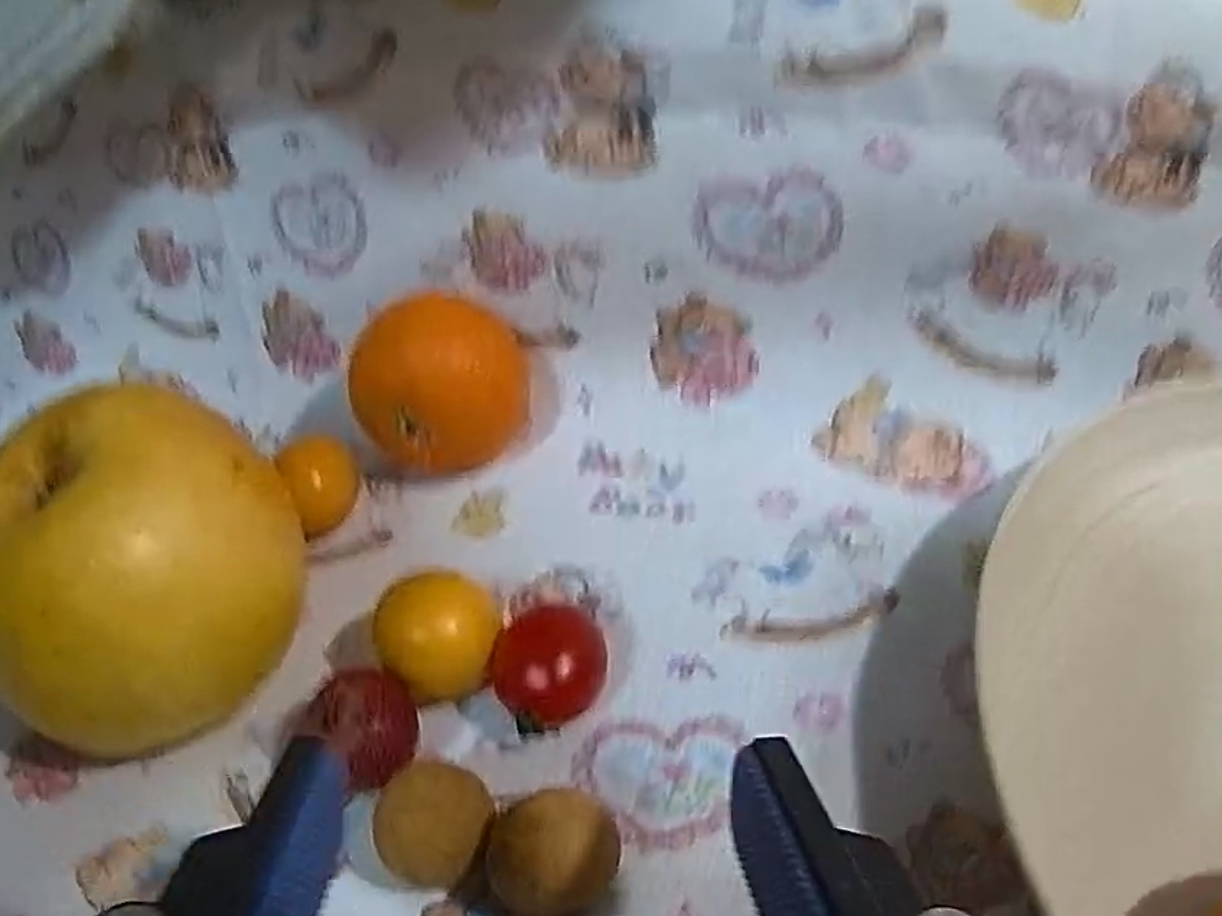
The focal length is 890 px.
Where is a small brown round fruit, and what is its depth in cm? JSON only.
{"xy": [548, 846], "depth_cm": 14.5}
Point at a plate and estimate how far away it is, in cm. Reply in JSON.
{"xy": [1166, 708], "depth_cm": 14.4}
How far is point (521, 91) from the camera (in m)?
0.200
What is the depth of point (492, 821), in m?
0.156
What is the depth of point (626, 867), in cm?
15.9
